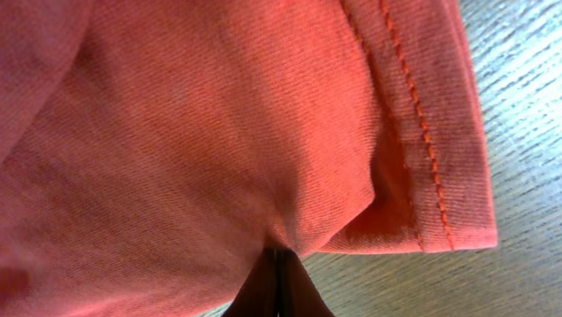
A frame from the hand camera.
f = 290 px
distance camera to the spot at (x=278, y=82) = 3 inches
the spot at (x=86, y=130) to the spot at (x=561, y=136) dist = 5 inches
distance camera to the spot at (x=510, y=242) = 3 inches
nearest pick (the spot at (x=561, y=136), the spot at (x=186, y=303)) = the spot at (x=561, y=136)
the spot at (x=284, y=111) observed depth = 3 inches
